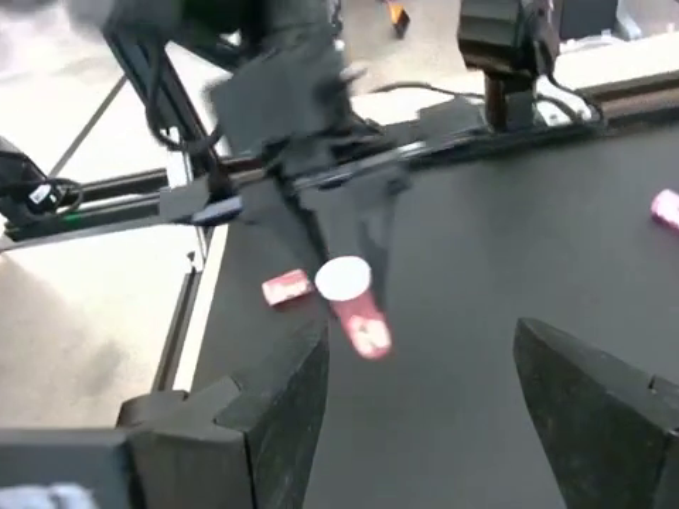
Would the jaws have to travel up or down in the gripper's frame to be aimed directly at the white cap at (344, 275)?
It's down in the gripper's frame.
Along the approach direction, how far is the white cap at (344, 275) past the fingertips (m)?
Looks like 0.131 m.
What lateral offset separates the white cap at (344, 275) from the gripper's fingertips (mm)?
It's 28 mm left.
